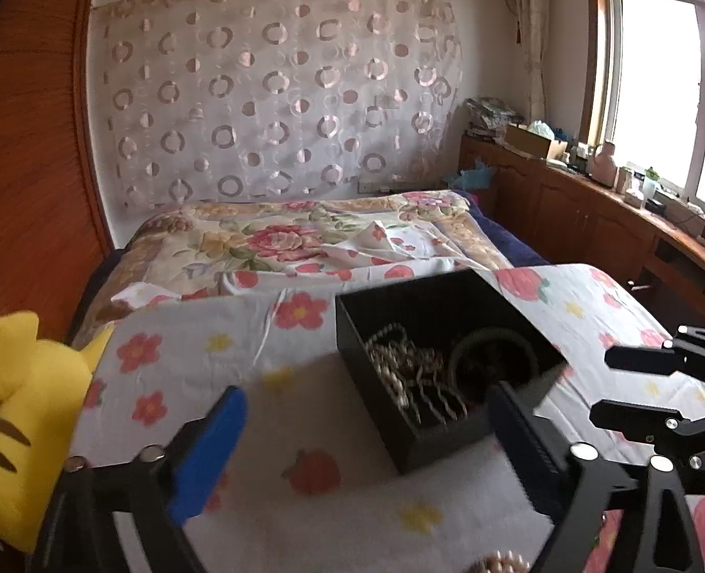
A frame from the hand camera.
How far is the point at (274,86) from where the picture was taken? Answer in m. Digits only.
Answer: 1.55
Can you tell how far the point at (595,82) is from the camera? Answer in m. Digits only.
Answer: 1.16
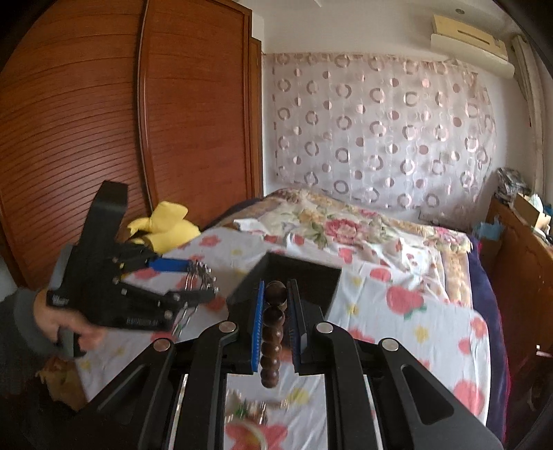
How far is the point at (235,400) from where the picture was taken? Answer in m. Digits only.
Answer: 0.19
Can you tell how far the point at (275,129) is from the camera? Answer in m. Digits only.
Answer: 2.11
